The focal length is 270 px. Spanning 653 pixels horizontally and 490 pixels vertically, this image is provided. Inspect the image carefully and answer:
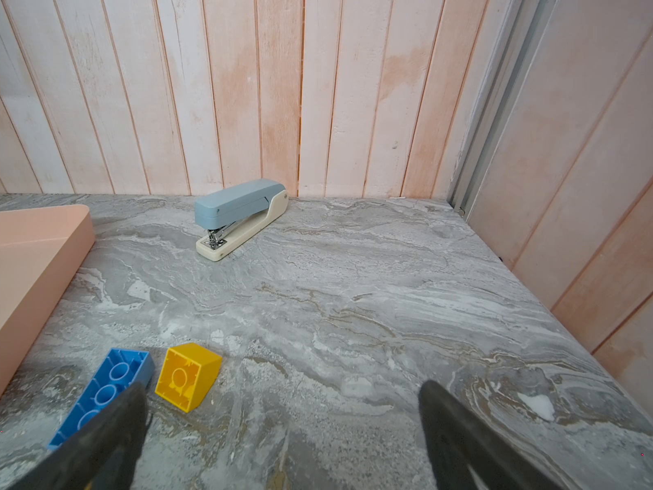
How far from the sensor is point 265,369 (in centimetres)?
21.9

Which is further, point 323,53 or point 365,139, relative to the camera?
point 365,139

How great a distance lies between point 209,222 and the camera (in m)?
0.289

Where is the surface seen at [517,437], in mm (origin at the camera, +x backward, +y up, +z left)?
(-211, -121, -126)

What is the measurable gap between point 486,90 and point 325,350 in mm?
430

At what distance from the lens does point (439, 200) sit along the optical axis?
49.2 centimetres

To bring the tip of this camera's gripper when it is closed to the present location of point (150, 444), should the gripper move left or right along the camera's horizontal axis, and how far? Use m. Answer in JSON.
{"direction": "left", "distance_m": 0.100}

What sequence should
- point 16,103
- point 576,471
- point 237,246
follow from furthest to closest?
point 16,103, point 237,246, point 576,471

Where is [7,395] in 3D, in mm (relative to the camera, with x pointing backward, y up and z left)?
(-169, -107, 238)

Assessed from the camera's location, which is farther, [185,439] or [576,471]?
[576,471]

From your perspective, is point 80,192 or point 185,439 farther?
point 80,192

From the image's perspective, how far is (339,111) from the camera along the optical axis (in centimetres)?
44.3

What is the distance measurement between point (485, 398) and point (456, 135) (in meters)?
0.387

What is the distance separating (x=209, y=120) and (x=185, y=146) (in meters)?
0.061

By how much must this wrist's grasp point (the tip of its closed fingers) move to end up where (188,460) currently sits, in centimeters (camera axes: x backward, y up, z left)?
(-7.1, -8.1, 7.2)

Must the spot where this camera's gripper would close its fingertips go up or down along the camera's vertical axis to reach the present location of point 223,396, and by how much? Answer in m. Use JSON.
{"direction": "down", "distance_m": 0.058}

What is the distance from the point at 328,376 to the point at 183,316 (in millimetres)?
145

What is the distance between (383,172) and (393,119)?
0.271 ft

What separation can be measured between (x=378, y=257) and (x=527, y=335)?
149 mm

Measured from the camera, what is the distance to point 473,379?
23.9 centimetres

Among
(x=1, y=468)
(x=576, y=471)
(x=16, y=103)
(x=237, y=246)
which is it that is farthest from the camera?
(x=16, y=103)

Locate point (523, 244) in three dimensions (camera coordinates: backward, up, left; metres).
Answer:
(-0.421, 0.001, -0.262)

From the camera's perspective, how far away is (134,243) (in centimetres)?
32.3

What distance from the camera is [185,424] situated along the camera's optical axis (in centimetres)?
18.0

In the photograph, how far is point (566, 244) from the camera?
0.366m

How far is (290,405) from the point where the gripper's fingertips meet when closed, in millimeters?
125

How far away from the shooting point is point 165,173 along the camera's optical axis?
454 millimetres
